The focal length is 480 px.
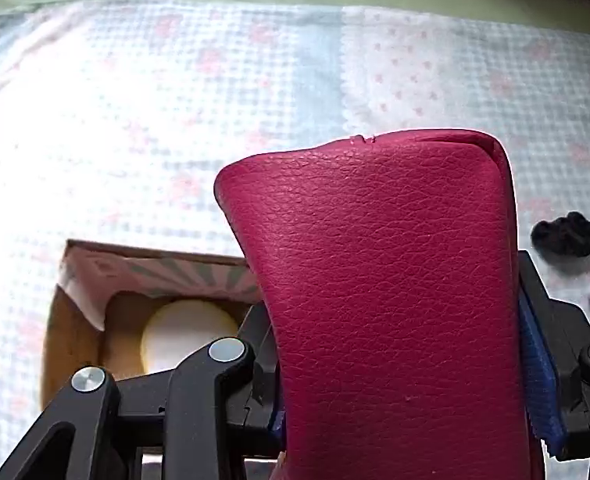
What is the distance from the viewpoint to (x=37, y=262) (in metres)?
0.54

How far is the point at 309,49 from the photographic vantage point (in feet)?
2.16

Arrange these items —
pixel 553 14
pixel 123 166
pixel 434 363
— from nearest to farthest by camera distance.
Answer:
1. pixel 434 363
2. pixel 123 166
3. pixel 553 14

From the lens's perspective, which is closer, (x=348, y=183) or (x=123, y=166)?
(x=348, y=183)

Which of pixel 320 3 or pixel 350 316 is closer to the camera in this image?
pixel 350 316

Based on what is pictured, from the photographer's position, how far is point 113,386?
82 millimetres

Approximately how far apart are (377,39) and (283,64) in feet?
0.49

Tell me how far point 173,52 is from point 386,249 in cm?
67.5

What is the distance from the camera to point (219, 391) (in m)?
0.08

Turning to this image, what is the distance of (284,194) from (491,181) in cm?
4.1

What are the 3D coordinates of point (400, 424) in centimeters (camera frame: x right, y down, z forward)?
(1.7, 3.4, 8.2)

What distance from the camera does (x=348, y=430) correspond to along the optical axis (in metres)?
0.08

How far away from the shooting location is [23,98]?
651 millimetres

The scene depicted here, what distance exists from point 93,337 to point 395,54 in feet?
1.79

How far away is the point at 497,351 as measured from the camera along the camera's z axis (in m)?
0.08

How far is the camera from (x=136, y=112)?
62.6 centimetres

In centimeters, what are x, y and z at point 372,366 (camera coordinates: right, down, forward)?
(1.3, 2.3, 8.3)

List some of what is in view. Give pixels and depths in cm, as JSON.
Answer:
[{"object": "magenta leather pouch", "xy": [395, 334], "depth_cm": 8.4}, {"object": "black scrunchie", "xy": [567, 236], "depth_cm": 47.0}, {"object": "open cardboard box", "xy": [98, 295], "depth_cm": 48.1}, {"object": "checked bedspread", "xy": [106, 130], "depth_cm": 61.5}]
